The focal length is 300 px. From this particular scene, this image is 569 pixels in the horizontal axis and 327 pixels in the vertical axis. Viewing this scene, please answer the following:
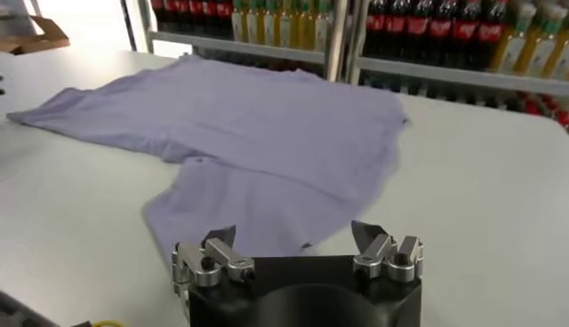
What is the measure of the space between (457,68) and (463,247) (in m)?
0.886

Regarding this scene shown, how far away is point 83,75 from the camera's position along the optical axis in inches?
25.71

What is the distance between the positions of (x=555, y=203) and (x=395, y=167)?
181mm

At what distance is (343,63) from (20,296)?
105.9 cm

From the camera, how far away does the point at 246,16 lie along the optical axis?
3.886ft

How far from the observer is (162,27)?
1.358m

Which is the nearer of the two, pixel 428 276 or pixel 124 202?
pixel 428 276

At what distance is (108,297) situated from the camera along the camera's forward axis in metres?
0.234

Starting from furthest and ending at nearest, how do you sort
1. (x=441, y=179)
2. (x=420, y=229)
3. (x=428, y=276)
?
(x=441, y=179), (x=420, y=229), (x=428, y=276)

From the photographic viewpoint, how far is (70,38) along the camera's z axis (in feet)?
8.228

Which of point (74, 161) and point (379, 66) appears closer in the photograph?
point (74, 161)

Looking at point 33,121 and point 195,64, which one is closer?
point 33,121

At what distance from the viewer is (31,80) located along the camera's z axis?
2.036 ft

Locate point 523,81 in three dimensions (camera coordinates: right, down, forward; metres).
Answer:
(0.739, -0.270, 0.919)

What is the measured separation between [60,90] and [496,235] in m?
0.757

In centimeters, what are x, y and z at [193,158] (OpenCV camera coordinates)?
(-12.4, -1.1, 38.7)

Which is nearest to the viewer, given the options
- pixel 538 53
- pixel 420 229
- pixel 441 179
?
pixel 420 229

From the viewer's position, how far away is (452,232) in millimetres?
300

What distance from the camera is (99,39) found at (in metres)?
2.383

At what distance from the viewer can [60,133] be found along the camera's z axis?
1.448 ft

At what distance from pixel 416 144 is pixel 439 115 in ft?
0.416

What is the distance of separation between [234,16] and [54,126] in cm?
93.5

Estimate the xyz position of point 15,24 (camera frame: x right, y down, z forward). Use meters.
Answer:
(-2.329, -1.220, 2.516)
